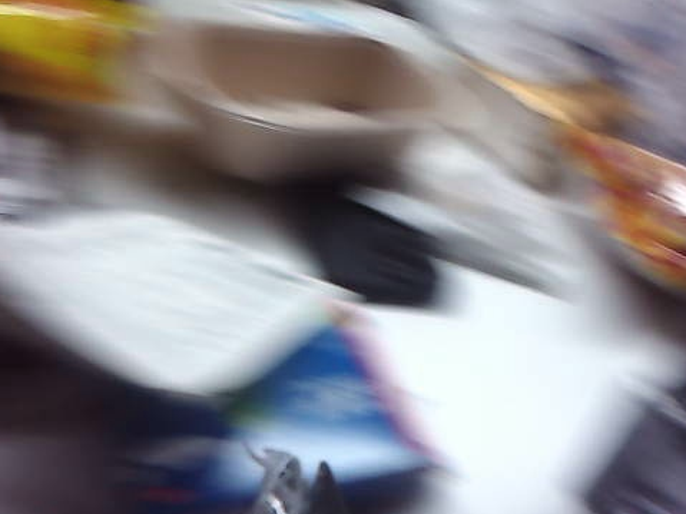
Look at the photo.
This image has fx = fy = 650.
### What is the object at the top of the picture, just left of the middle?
It looks like a beige or brownish open container, though it is badly blurred.

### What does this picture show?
It is a very blurry view of a cluttered surface with pale sheet-like items, a beige open container, a dark object, a blue item and some shiny colourful things, with gripper tips at the bottom edge.

### So how far away from us is pixel column 69, row 19 in this picture? A rough figure will do. Reply in plain English.
Along the camera's viewing axis, pixel column 69, row 19 is 305 mm out.

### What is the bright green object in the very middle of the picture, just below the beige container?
The object there is not bright green; it is a black or very dark blurry shape.

